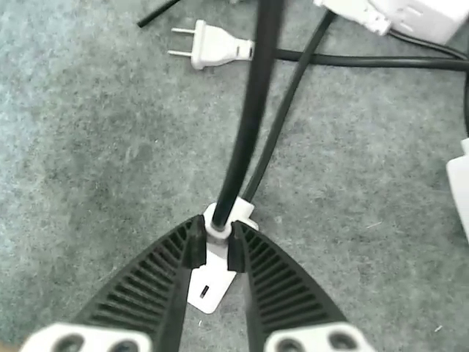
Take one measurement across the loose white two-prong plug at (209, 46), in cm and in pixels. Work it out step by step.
Actual size: about 2.3 cm
Edges: (200, 69), (218, 27)
Size in pixels = sqrt((218 - 200)^2 + (69 - 27)^2) = 46 px
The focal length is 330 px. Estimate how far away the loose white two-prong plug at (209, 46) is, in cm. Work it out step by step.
Distance = focal length * actual size / size in pixels = 330 * 2.3 / 46 = 16.5 cm
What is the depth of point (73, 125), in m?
0.193
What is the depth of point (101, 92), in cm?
19.1
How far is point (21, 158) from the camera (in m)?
0.196
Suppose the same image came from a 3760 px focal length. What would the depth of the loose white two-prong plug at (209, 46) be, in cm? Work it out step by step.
Distance = focal length * actual size / size in pixels = 3760 * 2.3 / 46 = 188.0 cm
